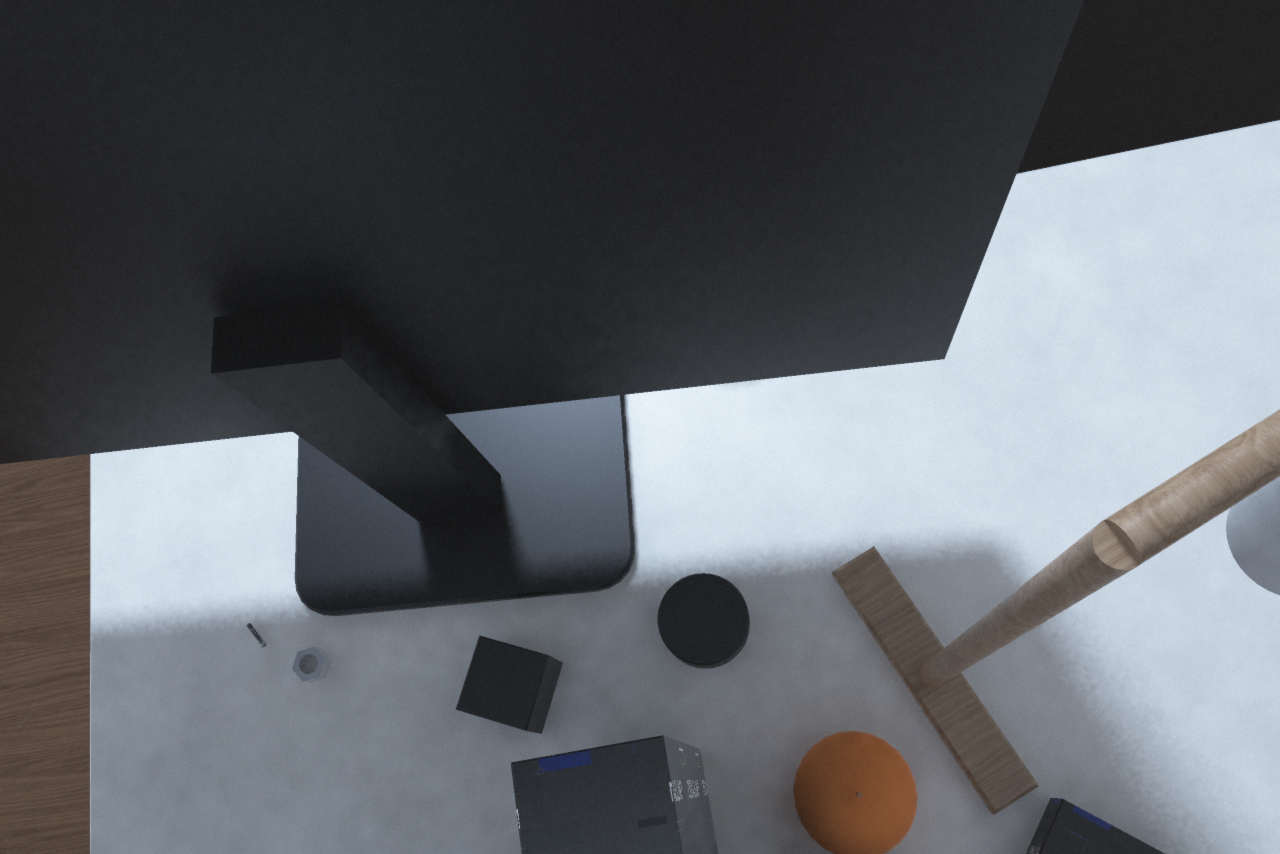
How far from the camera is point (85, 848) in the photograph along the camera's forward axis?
1572mm

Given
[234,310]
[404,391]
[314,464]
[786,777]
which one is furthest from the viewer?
[314,464]

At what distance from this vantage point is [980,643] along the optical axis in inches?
17.74

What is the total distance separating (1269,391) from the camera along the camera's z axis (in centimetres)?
67.1

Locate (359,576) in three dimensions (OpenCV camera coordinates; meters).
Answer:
(-0.178, 0.095, 0.695)

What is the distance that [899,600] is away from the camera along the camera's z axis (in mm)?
648

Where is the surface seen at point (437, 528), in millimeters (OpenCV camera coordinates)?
(-129, 65, 699)

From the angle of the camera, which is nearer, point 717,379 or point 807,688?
point 717,379

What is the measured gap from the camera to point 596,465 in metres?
0.699

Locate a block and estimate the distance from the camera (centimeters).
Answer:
[509, 685], 62.9 centimeters

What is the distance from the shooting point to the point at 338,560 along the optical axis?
70.0cm

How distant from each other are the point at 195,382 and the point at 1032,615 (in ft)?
1.271

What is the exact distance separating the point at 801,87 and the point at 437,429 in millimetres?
300

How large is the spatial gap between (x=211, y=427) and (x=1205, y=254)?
613 millimetres

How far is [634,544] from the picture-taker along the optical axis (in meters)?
0.684

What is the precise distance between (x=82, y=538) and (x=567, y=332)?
149.9 cm

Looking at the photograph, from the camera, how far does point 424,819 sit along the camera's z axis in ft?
2.148

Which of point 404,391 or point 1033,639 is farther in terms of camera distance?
point 1033,639

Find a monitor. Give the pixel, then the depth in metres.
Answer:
(482, 242), 0.414 metres
